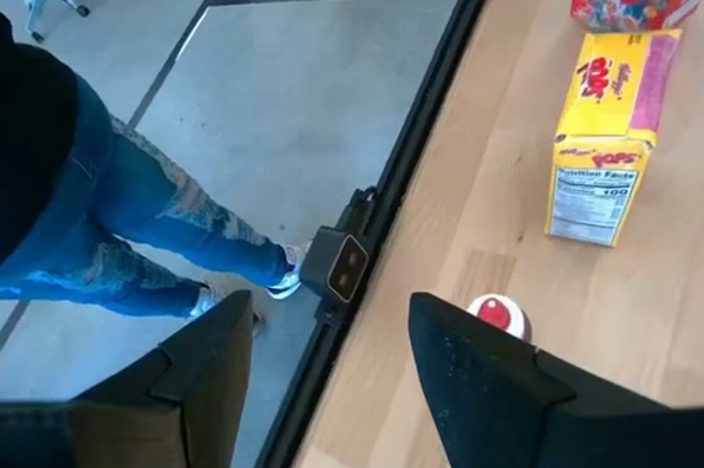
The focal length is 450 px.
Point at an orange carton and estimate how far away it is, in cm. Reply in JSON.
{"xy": [607, 129], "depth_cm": 21.2}
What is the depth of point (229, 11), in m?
2.184
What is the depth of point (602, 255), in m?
0.302
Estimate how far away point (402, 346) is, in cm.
33.2
